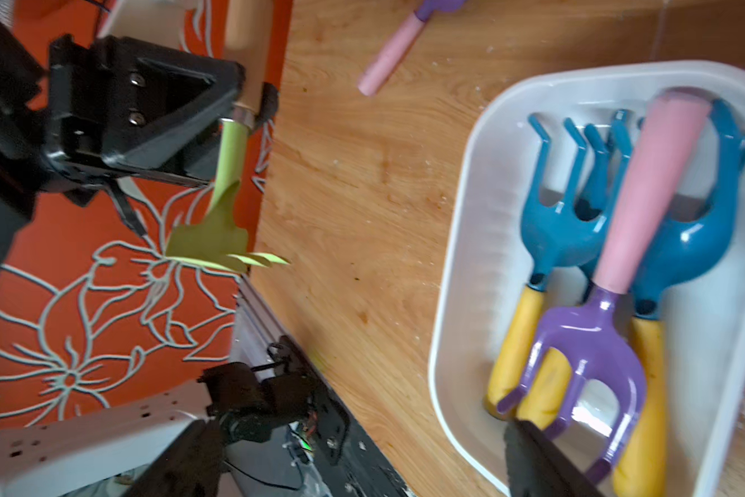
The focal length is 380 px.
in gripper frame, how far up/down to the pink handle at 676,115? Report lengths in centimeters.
up: 5.2

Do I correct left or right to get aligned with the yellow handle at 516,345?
right

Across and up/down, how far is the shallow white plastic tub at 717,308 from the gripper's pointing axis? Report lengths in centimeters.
right: 19.5; down: 4.4

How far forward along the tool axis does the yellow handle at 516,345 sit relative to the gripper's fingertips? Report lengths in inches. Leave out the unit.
6.0

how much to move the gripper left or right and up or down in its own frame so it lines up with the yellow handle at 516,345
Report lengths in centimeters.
right: 10.7; down: 10.8

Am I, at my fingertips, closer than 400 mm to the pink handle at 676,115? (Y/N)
Y

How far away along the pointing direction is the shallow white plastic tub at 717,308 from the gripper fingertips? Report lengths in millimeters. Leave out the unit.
110

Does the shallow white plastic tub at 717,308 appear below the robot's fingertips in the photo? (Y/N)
N

